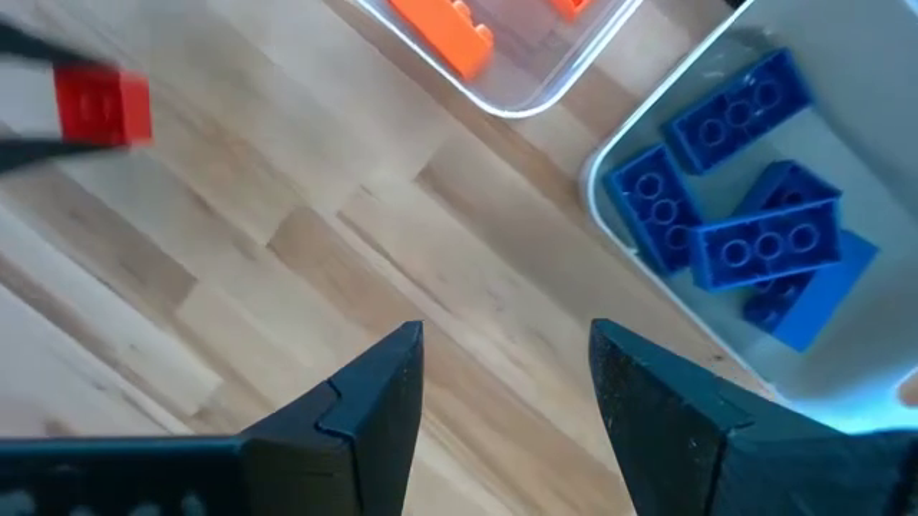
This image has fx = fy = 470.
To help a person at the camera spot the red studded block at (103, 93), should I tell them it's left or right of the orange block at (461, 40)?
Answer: left
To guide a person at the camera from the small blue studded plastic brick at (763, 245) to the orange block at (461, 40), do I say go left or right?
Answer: left
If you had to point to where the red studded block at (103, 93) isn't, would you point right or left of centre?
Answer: right
